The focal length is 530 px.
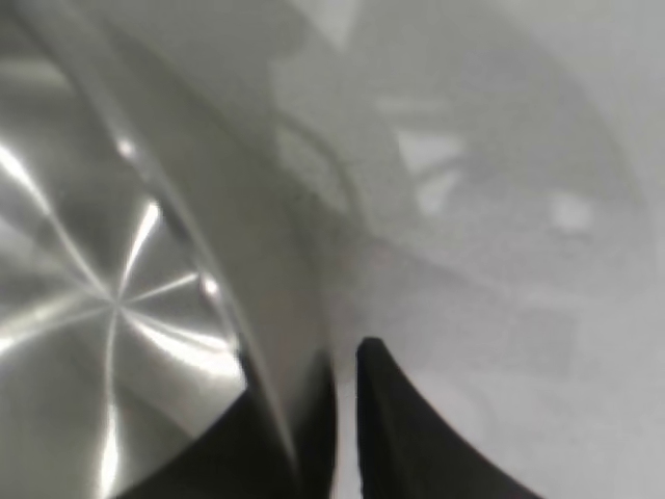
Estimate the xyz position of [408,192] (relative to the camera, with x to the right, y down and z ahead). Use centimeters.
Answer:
(2.8, -1.7, 20.2)

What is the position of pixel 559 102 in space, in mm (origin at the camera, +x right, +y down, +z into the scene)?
(75, -45, 180)

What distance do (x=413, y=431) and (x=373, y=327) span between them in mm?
131

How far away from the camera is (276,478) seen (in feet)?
0.246

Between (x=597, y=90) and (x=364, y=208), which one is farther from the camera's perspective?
(x=364, y=208)

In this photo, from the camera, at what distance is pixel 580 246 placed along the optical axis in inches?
7.25

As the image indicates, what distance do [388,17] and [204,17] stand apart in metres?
0.073

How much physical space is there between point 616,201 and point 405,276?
7.7 cm

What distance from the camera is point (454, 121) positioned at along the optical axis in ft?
0.631

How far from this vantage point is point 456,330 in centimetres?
20.4

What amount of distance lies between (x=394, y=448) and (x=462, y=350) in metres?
0.132

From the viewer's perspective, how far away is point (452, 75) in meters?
0.190

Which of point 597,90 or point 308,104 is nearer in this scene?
point 597,90

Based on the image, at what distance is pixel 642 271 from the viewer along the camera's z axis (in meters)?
0.179

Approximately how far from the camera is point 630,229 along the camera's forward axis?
17.8 cm

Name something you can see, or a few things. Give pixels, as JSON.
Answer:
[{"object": "rice container", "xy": [105, 292]}]

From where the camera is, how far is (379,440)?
0.090 m
